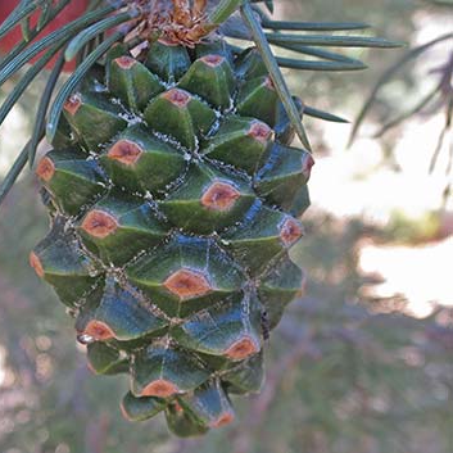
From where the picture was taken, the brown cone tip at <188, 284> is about 16.5 centimetres away.
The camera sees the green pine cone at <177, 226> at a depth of 16.9 centimetres.
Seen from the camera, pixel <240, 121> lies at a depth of 16.8 centimetres.
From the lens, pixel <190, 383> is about 17.2 centimetres away.
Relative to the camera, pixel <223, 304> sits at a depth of 17.0 centimetres.
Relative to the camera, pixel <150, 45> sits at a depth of 17.4 centimetres.
